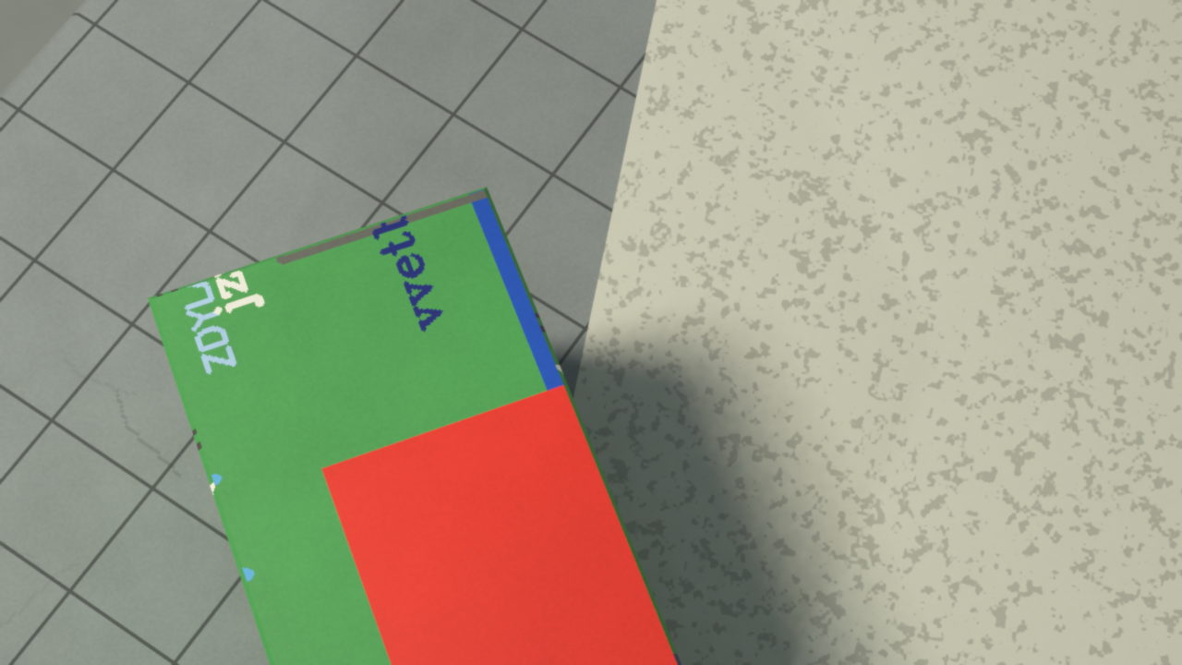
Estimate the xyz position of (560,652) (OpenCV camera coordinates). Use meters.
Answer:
(-0.005, 0.055, 0.399)

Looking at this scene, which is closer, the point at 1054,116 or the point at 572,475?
the point at 572,475

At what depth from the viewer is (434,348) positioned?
0.422 metres

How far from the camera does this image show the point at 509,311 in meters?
0.425

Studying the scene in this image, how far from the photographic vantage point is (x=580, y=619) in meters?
0.401

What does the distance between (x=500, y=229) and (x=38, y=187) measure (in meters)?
0.140

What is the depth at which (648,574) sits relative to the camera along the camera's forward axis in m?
0.485

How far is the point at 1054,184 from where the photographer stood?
52.4cm

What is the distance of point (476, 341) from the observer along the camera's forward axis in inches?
16.64

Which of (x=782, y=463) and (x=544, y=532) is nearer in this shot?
(x=544, y=532)

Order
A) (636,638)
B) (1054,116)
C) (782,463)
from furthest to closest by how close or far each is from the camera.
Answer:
(1054,116), (782,463), (636,638)

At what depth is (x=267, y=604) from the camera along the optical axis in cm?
40.2

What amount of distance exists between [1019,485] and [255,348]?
17.2 cm

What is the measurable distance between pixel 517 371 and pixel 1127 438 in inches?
5.98

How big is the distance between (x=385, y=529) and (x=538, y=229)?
127 millimetres

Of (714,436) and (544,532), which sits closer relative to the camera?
(544,532)

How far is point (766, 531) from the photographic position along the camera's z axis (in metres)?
0.489

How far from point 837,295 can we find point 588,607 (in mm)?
135

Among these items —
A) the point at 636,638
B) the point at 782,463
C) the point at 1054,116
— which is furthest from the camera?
the point at 1054,116

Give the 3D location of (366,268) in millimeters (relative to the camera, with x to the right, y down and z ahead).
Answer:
(-42, -12, 429)

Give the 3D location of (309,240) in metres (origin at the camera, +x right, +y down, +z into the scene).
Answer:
(-0.063, -0.021, 0.516)

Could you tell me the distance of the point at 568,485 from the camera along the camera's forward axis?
411 mm

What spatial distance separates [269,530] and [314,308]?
4.4 centimetres
